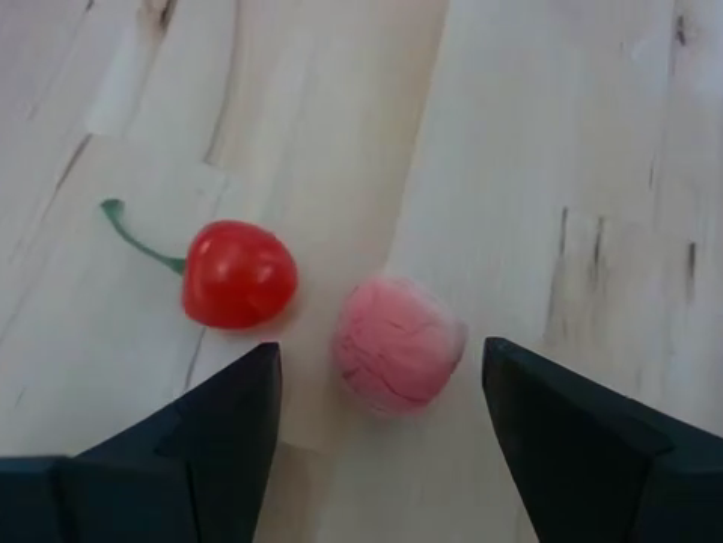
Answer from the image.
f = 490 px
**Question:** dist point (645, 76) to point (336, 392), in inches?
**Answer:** about 5.2 in

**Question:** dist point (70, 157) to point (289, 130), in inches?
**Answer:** about 2.3 in

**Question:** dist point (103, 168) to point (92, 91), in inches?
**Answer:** about 0.9 in

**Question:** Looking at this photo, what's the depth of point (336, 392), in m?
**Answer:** about 0.116 m

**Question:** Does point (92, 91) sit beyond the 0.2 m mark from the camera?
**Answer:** no

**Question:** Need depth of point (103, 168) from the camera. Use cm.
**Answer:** about 12.4 cm

